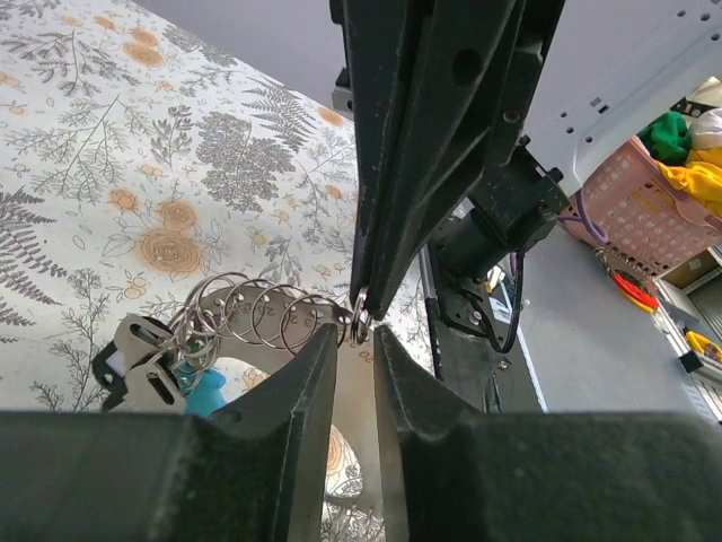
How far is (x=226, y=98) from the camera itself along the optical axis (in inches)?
19.50

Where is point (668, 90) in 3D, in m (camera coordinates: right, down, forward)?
(0.250, -0.153, 0.356)

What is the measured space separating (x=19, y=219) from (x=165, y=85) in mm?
241

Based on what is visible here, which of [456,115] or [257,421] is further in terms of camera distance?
[456,115]

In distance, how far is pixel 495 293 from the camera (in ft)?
1.726

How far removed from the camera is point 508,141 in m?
0.166

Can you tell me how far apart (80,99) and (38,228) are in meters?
0.157

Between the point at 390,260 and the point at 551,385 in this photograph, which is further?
the point at 551,385

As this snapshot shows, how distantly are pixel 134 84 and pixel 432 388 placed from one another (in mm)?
460

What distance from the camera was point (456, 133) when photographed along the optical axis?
0.492ft

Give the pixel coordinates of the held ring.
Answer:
(361, 328)

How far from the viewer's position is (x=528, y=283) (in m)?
0.586

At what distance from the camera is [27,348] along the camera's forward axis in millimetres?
229

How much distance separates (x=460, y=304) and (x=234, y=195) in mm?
248

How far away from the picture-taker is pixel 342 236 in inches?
17.33

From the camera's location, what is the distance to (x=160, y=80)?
45.0 centimetres

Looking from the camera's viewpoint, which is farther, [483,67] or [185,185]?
[185,185]

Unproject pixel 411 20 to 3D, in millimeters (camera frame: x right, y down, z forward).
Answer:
(13, -69, 118)
